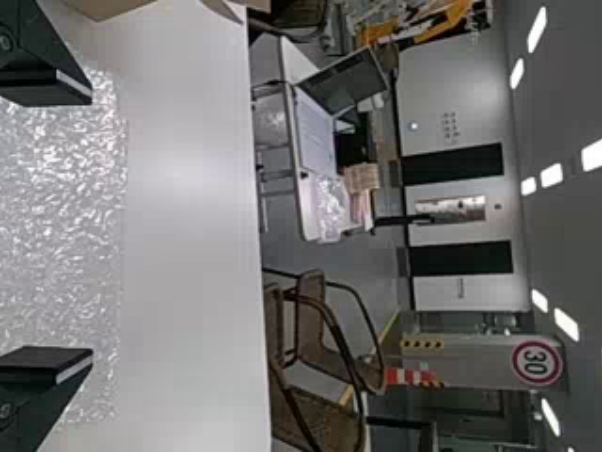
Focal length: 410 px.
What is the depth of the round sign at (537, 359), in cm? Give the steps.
True size ~ 43.0 cm
Endpoints: (537, 341), (537, 385)
Size in pixels = 385 - 341 = 44 px
Depth = focal length * true size / size in pixels = 410 * 43.0 / 44 = 400.7 cm
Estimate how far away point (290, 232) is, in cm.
305.9
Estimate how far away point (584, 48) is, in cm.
451.6
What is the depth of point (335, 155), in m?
1.621
